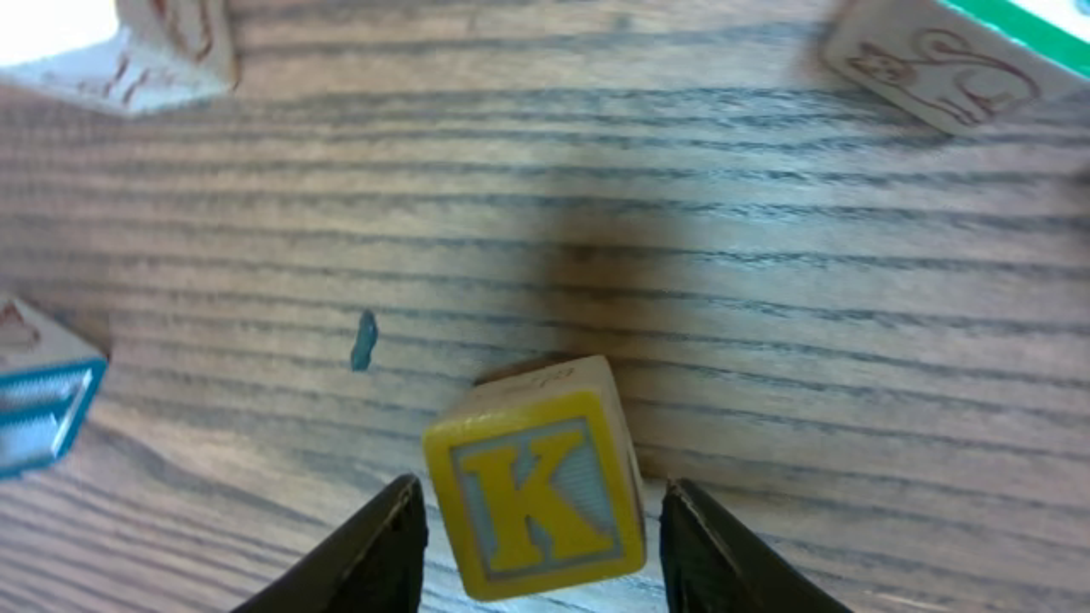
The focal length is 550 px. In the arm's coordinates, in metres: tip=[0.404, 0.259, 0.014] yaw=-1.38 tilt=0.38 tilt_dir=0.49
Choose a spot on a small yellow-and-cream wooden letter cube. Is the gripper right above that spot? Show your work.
Small yellow-and-cream wooden letter cube: pixel (528, 448)
Going straight down, the gripper lands at: (539, 506)
Gap right in the image ≈ 0.000 m
Gap up in the image ≈ 0.013 m
Image right, in the arm's axes = (cos(yaw), sin(yaw)) = (cos(-1.38), sin(-1.38)) = (0.190, -0.982)
Image up, in the arm's axes = (-sin(yaw), cos(yaw)) = (0.982, 0.190)
Move = gap right · image right + gap up · image up = 0.000 · (0.190, -0.982) + 0.013 · (0.982, 0.190) = (0.013, 0.002) m
Goal = tip + move = (0.404, 0.259) + (0.013, 0.002) = (0.417, 0.261) m
Distance to move = √(0.013² + 0.002²) = 0.013 m
Lined up (within 0.02 m)? 0.013 < 0.02, so yes
